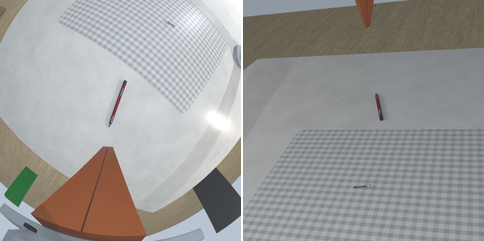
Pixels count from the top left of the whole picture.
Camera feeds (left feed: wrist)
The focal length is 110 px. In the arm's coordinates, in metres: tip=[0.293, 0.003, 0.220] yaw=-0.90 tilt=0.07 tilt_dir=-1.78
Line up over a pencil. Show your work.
Pencil: pixel (117, 102)
Going straight down, the gripper lands at: (113, 106)
Offset right in the picture ≈ 0.009 m
Offset up in the picture ≈ 0.011 m
Picture right, in the arm's axes = (cos(yaw), sin(yaw)) = (cos(-0.90), sin(-0.90)) = (0.622, -0.783)
Picture up, in the arm's axes = (-sin(yaw), cos(yaw)) = (0.783, 0.622)
Move = offset right × picture right + offset up × picture up = 0.009 × (0.622, -0.783) + 0.011 × (0.783, 0.622) = (0.014, 0.000) m
New position = tip + move = (0.293, 0.003) + (0.014, 0.000) = (0.307, 0.003) m
Length of the move = √(0.014² + 0.000²) = 0.014 m
Lined up before moving (within 0.02 m)? 0.014 < 0.02, so yes
